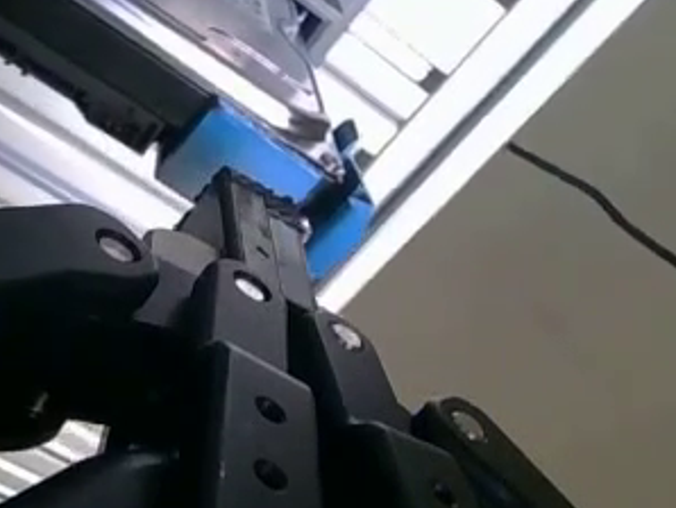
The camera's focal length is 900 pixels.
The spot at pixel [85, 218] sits 105 millimetres from the camera.
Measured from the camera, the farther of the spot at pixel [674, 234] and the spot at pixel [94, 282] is the spot at pixel [674, 234].
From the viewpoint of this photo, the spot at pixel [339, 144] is 196 millimetres away.
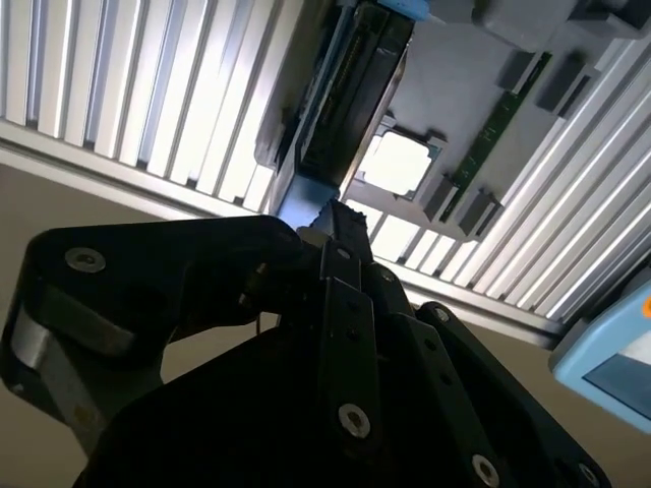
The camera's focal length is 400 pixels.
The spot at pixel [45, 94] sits 287 millimetres from the camera.
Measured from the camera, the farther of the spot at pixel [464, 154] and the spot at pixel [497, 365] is the spot at pixel [464, 154].
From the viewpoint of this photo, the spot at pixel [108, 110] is 295 millimetres away.
